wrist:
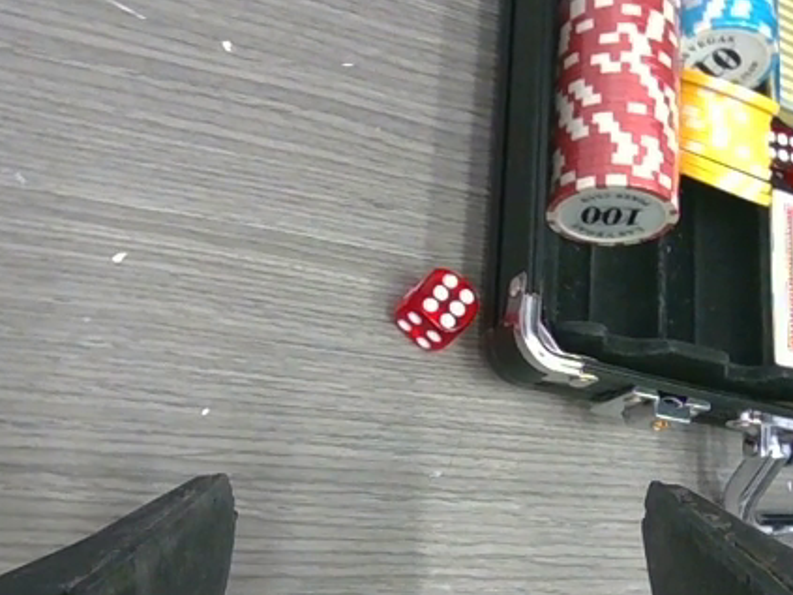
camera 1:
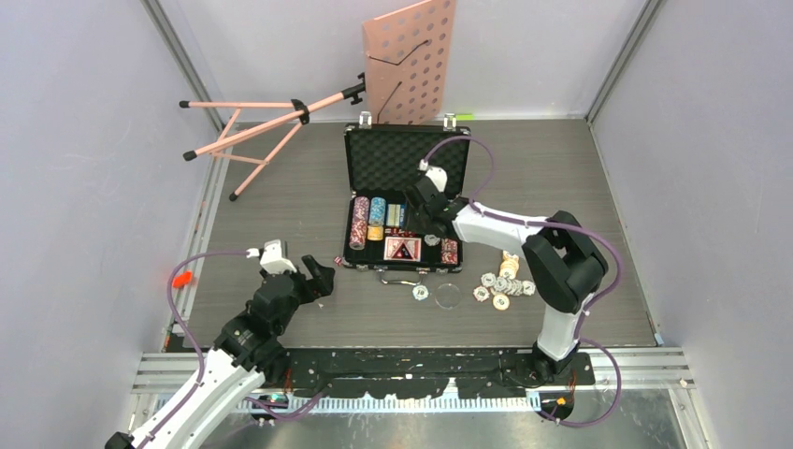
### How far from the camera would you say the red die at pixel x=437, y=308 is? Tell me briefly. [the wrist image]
The estimated depth of the red die at pixel x=437, y=308 from the camera is 22.8 cm.

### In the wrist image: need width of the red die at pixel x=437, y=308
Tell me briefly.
Side to side, the width of the red die at pixel x=437, y=308 is about 2.4 cm.

